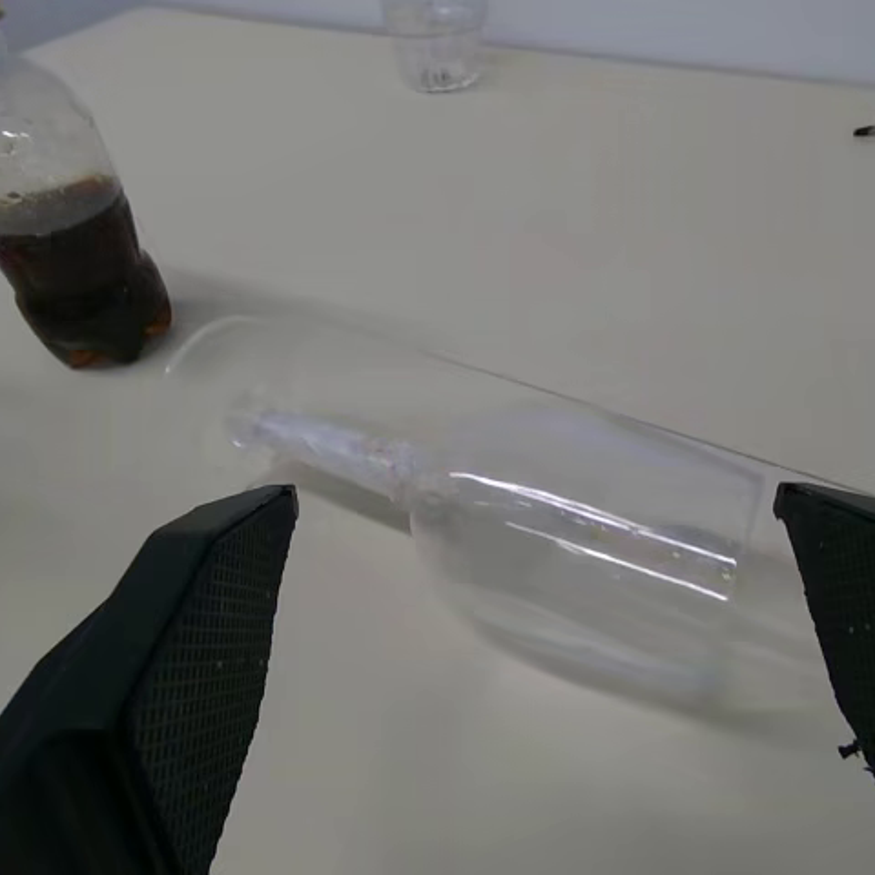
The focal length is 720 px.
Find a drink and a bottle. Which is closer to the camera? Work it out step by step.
Drink: at (92, 292), depth: about 31.1 cm
Bottle: at (33, 181), depth: about 27.9 cm
Comparison: 27.9 < 31.1
Closer to the camera: bottle
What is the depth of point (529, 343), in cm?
32.5
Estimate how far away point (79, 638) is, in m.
0.062
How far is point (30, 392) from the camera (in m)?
0.327
